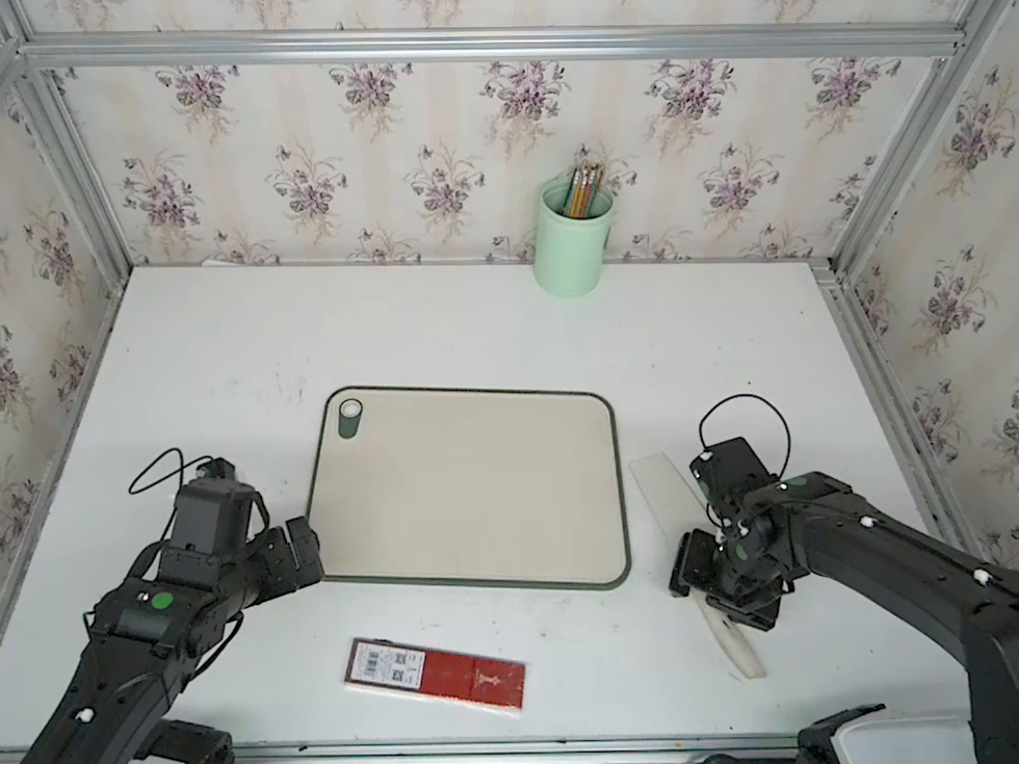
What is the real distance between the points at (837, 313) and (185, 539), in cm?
102.2
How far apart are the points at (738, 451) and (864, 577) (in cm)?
19.5
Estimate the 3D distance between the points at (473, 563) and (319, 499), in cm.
21.5
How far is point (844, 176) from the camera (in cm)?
116.6
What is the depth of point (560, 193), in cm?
115.0
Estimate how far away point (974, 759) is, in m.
0.472
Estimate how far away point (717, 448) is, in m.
0.748
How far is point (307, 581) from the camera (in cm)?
75.2
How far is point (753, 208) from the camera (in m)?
1.206
